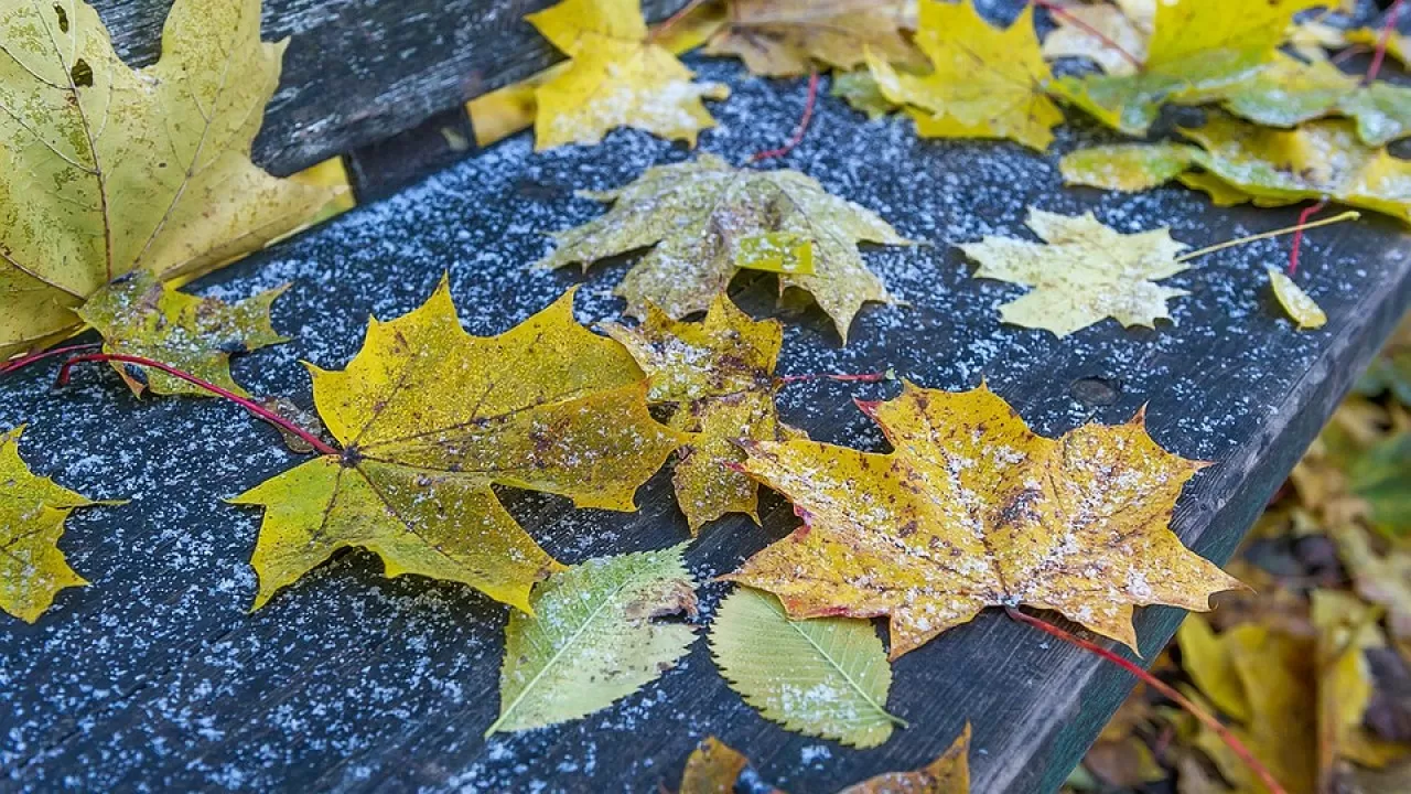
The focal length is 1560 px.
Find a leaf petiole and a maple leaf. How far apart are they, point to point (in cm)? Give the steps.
Leaf petiole: pixel (206, 387), depth ≈ 40.5 cm
Maple leaf: pixel (977, 523), depth ≈ 37.2 cm
Gap in the image plane ≈ 19.7 cm
Depth gap = 40.5 − 37.2 = 3.3 cm
Straight-line distance = √(gap in the image plane² + depth gap²) = √(19.7² + 3.3²) = 20.0 cm
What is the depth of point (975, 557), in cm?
36.6
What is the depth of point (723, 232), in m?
0.458
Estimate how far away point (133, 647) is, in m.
0.346
